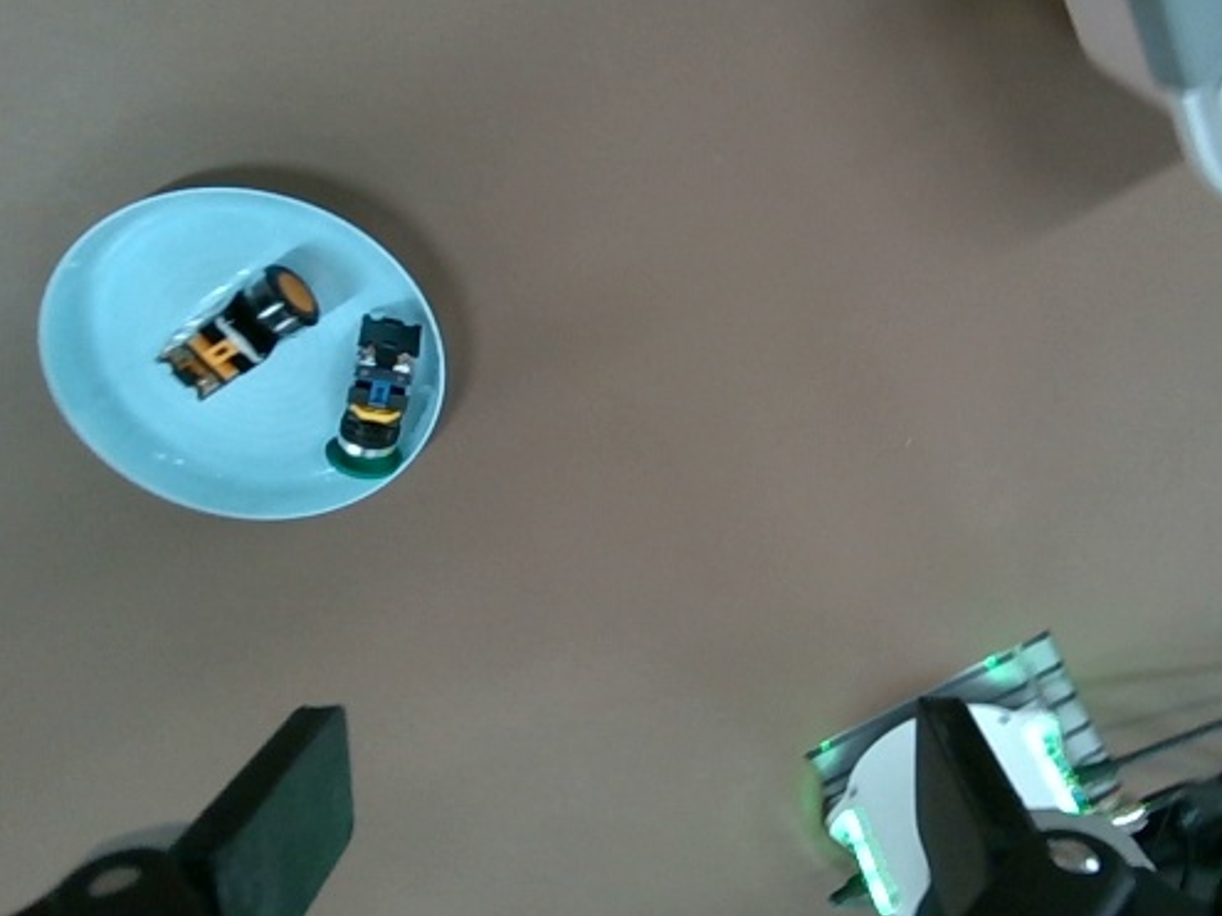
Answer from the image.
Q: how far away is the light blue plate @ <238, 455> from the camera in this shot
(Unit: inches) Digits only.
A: 20.1
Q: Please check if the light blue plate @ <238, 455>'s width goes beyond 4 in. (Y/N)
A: Y
